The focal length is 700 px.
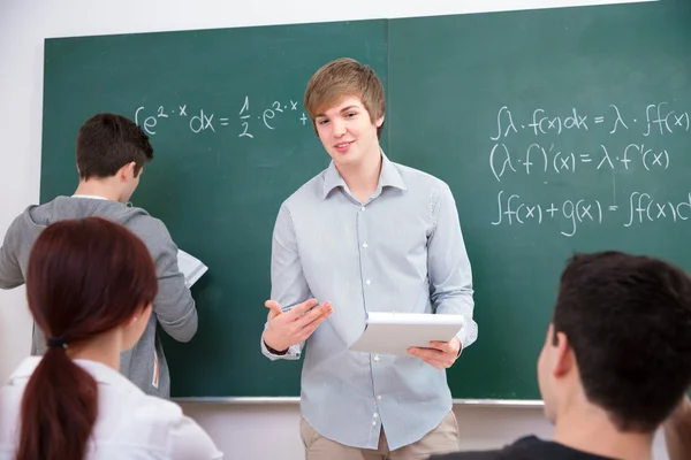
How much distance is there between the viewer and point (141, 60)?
3154mm

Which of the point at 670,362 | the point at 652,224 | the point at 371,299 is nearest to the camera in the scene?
the point at 670,362

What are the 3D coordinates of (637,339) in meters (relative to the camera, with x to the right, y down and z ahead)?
(0.47, 0.18, 1.14)

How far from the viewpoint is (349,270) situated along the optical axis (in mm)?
2332

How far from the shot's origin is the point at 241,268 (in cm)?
301

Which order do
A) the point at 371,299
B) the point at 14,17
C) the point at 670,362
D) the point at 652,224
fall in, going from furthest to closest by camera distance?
1. the point at 14,17
2. the point at 652,224
3. the point at 371,299
4. the point at 670,362

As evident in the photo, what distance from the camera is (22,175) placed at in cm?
326

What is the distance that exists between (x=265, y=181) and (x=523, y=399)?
1.40 meters

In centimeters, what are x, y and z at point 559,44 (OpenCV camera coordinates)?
(87, -76, 286)

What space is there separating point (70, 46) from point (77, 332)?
2.29m

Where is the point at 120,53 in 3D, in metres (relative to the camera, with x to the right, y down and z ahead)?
(-1.02, -0.80, 3.17)

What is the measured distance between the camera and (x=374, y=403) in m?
2.23

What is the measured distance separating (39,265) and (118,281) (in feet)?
0.47

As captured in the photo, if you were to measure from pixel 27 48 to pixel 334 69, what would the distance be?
1782mm

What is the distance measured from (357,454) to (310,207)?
2.72 feet

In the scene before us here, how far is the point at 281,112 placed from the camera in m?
3.04

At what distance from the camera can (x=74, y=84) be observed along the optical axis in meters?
3.19

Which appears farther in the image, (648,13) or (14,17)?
(14,17)

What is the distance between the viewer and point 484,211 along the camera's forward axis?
9.39 feet

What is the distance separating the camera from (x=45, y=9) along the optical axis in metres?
3.33

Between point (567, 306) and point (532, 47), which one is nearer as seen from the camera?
point (567, 306)

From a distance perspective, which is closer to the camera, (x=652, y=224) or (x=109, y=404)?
(x=109, y=404)

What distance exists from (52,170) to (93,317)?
2099 millimetres
